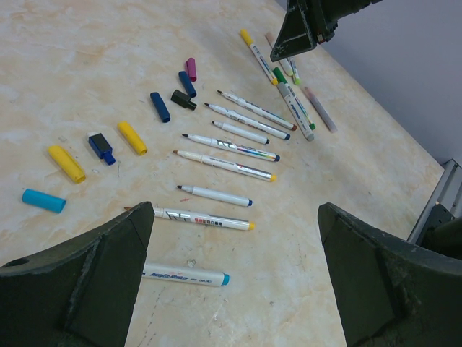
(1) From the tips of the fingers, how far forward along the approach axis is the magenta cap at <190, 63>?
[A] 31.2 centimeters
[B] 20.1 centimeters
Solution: [A]
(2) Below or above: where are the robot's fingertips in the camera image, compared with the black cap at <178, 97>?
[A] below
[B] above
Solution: [A]
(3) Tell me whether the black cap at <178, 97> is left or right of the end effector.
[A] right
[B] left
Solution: [B]
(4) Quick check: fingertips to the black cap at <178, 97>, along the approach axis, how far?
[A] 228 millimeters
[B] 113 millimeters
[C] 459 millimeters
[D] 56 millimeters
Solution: [A]
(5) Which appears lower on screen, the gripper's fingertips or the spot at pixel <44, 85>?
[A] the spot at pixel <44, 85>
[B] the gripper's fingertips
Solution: [B]
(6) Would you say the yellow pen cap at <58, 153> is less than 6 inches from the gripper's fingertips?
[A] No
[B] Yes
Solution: [A]
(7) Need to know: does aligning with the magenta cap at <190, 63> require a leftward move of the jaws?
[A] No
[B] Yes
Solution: [B]
